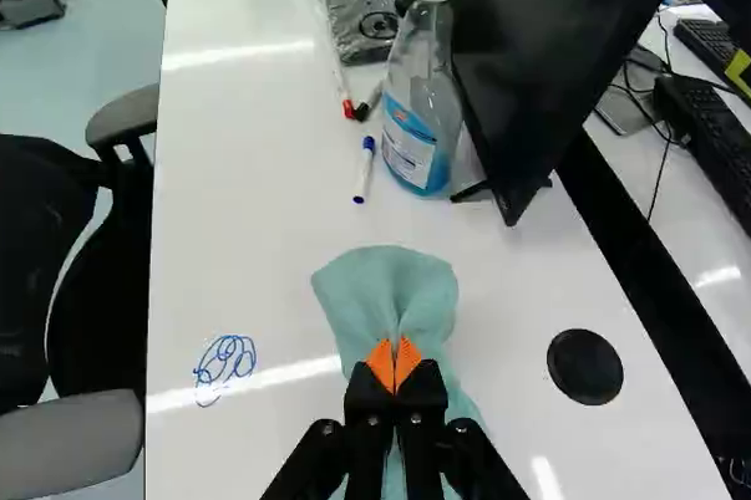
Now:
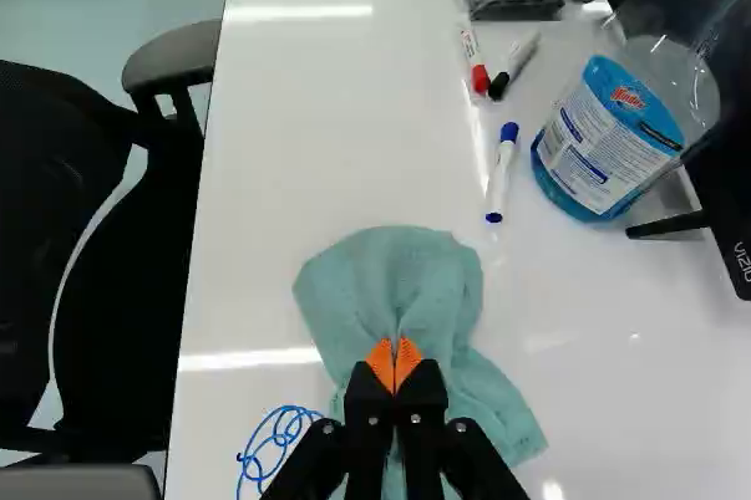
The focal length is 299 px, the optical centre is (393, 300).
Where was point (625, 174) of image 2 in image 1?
[421, 160]
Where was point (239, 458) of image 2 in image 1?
[195, 371]
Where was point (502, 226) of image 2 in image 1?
[366, 205]
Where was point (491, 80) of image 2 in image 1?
[355, 109]
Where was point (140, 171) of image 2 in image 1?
[107, 207]
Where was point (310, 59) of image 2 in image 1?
[227, 108]
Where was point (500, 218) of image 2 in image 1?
[362, 199]
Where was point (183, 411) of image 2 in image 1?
[155, 349]
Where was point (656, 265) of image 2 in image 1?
[470, 217]
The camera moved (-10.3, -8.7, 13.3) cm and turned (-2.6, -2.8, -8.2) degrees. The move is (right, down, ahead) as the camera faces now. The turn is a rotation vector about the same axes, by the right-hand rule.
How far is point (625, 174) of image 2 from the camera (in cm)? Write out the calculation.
Match in image 1: (421, 160)
Lens distortion: small
Corrected for the turn = (421, 160) rotated by (2.6, 2.8, 8.2) degrees = (458, 149)
Disparity in x = 458 - 625 = -167 px
Pixels from centre = 458 - 393 = 65 px
Depth = (focal length * move right - pixels from centre * move ahead) / disparity = (299 * (-10.3) - 65 * 13.3) / (-167) = (-3079.7 - 864.5) / (-167) = -3944.2 / (-167) = 23.6 cm
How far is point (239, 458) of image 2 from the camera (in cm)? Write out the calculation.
Match in image 1: (195, 371)
Lens distortion: small
Corrected for the turn = (195, 371) rotated by (2.6, 2.8, 8.2) degrees = (210, 328)
Disparity in y = 328 - 458 = -130 px
Pixels from centre = 328 - 300 = 28 px
Depth = (focal length * move down - pixels from centre * move ahead) / disparity = (299 * (-8.7) - 28 * 13.3) / (-130) = (-2601.3 - 372.4) / (-130) = -2973.7 / (-130) = 22.9 cm
